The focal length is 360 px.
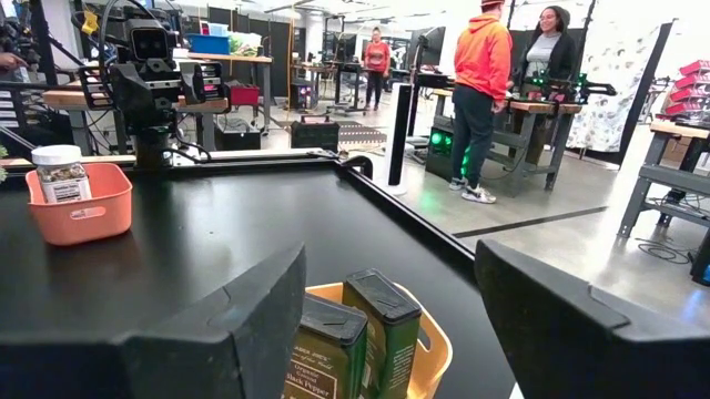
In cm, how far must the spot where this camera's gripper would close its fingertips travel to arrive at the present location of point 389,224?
52.0

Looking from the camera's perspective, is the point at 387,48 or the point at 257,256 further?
the point at 387,48

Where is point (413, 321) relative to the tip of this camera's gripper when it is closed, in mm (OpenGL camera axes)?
(30, -66, -142)

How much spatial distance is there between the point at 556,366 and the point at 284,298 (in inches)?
2.30

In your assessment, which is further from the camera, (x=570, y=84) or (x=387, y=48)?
(x=387, y=48)

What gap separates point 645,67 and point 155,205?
18.571 ft

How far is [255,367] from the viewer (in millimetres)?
67

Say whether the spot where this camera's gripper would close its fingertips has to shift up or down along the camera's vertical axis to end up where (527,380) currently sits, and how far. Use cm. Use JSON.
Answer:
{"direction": "down", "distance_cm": 2.3}

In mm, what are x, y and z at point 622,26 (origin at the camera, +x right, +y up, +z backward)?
(3300, 2155, -4400)

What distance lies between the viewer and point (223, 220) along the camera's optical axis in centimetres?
59.0

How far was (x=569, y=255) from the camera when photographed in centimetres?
251.0

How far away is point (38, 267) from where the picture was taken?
16.96 inches

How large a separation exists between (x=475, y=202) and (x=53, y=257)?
3.19 metres

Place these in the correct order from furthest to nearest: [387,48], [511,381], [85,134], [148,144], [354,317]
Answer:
[387,48]
[85,134]
[148,144]
[511,381]
[354,317]

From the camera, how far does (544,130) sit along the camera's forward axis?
12.120 feet

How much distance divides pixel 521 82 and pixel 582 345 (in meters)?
4.02

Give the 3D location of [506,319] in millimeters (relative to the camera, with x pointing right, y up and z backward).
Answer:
(38, -30, -89)

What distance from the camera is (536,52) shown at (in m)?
3.53

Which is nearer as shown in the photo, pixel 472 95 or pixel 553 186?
pixel 472 95

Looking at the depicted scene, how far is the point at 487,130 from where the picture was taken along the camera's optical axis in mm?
3192

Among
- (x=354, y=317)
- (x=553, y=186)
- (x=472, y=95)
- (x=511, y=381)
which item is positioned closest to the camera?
(x=354, y=317)

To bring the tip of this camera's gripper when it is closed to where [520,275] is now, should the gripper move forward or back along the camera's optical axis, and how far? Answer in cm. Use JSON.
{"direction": "back", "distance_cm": 2.6}

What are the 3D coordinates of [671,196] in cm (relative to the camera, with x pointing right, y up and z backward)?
(271.9, 3.3, -306.5)

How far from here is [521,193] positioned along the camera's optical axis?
360.3 centimetres

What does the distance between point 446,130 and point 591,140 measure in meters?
2.52

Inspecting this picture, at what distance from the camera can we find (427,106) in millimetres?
4994

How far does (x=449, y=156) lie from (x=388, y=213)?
3332 millimetres
